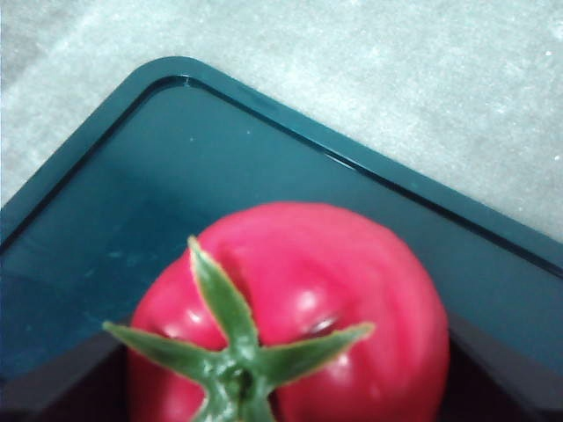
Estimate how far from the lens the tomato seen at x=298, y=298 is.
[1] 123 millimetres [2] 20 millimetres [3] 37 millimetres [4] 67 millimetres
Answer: 4
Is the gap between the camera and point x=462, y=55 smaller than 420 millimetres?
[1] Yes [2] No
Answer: 1
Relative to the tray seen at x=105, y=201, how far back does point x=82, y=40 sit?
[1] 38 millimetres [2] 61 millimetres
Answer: 1
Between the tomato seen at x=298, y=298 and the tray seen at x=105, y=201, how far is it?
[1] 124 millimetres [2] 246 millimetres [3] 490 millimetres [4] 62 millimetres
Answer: 1
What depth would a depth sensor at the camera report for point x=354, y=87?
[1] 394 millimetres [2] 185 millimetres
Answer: 2
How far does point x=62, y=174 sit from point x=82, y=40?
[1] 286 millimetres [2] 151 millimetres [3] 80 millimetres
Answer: 3
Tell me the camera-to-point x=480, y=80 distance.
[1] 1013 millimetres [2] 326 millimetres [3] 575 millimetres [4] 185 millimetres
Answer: 4
